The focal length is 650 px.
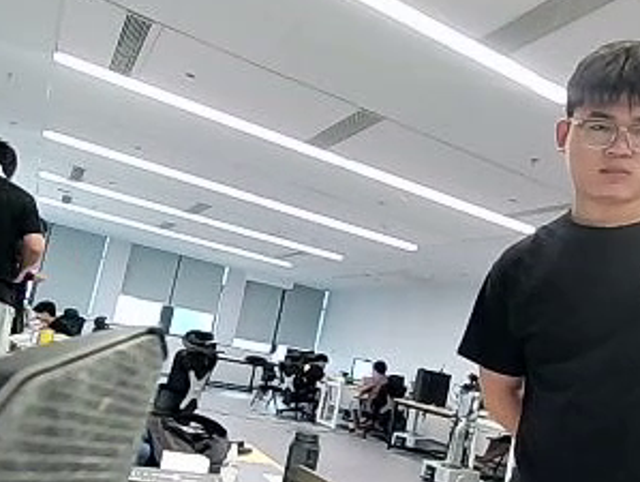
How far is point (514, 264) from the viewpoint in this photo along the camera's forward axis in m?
1.170

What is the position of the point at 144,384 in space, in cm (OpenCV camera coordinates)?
(-2.4, 2.0, 9.1)

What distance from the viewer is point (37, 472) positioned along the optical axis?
0.225 feet

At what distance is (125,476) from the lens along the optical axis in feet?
0.285

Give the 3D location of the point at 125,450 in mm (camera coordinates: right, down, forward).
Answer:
(-25, 27, 86)

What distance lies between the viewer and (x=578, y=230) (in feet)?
3.498

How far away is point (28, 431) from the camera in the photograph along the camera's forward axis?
0.068 metres

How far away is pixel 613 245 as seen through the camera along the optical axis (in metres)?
1.011

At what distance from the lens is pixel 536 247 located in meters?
1.139

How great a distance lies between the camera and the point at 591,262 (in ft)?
3.365

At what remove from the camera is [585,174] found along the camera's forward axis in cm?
99.6
